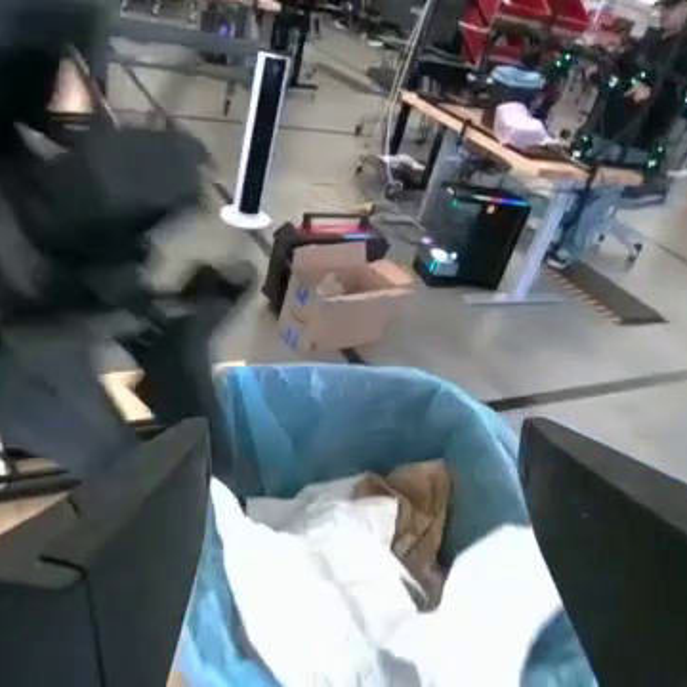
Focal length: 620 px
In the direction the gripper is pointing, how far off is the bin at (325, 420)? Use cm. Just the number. 28.7
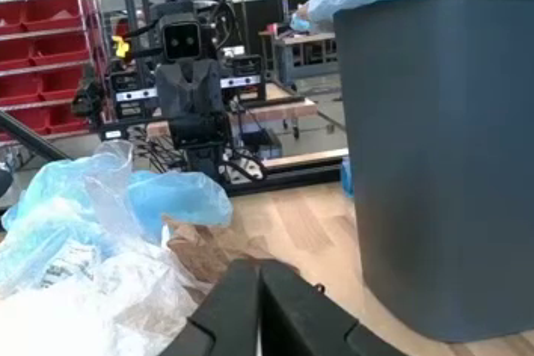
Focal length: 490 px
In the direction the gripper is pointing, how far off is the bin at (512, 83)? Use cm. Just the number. 19.9
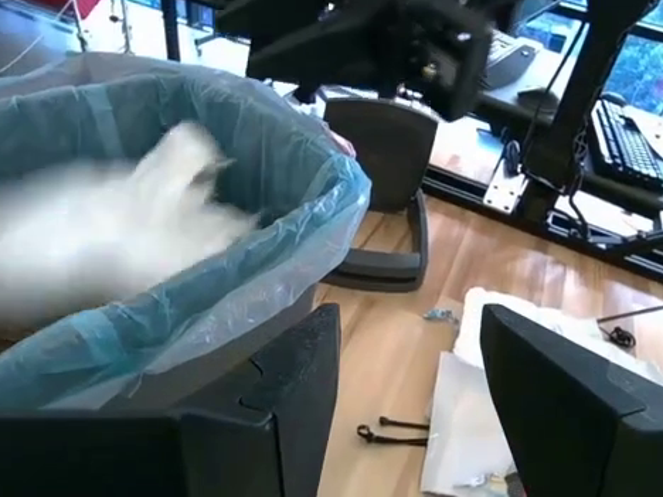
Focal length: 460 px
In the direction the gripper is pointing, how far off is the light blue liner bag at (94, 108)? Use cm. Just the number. 20.2
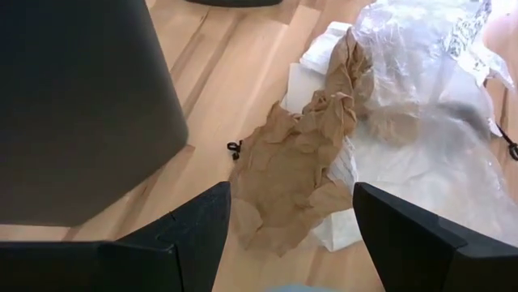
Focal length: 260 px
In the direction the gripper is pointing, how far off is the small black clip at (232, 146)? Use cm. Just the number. 20.9
